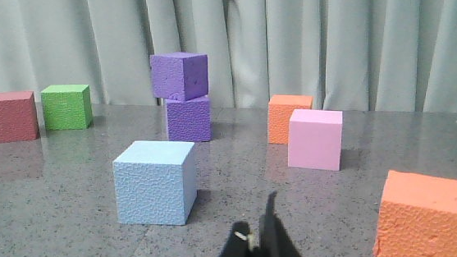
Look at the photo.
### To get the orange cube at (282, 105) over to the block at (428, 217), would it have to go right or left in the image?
right

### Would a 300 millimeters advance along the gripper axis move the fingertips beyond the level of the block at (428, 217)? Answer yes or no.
Yes

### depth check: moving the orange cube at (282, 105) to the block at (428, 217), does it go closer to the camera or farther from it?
closer

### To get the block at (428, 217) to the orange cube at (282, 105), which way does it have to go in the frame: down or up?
up

